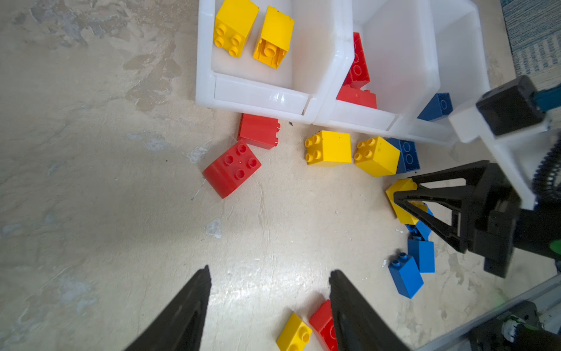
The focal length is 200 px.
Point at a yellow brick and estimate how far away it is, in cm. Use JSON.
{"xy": [328, 145], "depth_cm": 21.1}
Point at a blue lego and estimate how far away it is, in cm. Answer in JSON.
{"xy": [404, 269], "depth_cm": 24.6}
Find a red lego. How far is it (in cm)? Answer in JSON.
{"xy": [226, 173], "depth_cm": 18.1}
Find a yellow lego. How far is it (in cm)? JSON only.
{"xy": [273, 44], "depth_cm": 20.2}
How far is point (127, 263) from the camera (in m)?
0.162
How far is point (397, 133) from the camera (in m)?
0.242
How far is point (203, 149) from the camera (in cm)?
19.5
